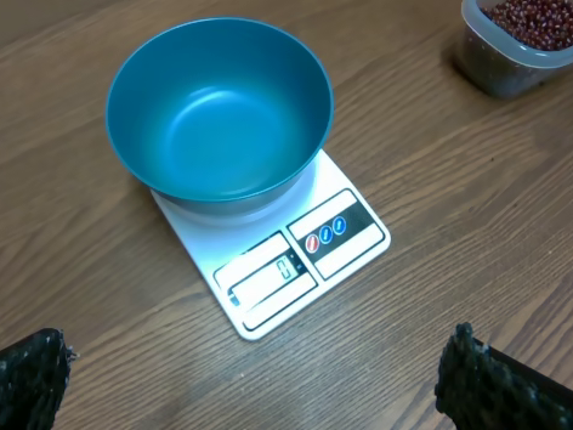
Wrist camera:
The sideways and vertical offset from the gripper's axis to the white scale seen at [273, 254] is 12 millimeters to the right and 103 millimeters down.
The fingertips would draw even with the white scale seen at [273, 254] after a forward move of 207 millimeters.
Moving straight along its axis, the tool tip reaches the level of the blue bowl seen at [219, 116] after 289 millimeters.
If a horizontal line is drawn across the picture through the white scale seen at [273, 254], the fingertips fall below it.
